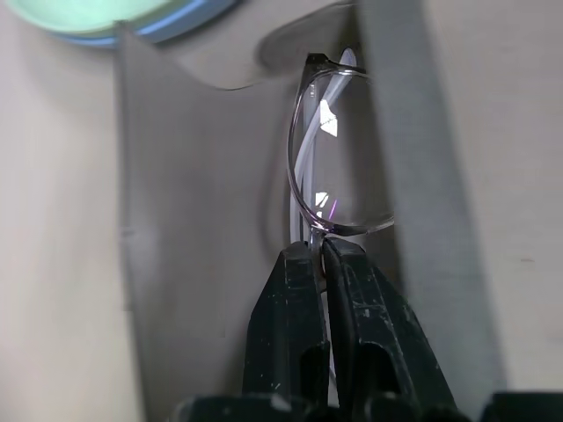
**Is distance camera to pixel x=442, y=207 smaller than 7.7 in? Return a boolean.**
true

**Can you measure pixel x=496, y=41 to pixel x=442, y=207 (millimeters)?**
64 mm

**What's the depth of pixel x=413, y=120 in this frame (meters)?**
0.093 m

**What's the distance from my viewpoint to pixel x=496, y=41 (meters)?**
0.112 m

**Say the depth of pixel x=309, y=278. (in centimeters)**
7.6 cm

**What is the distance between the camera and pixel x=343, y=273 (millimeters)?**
76 mm

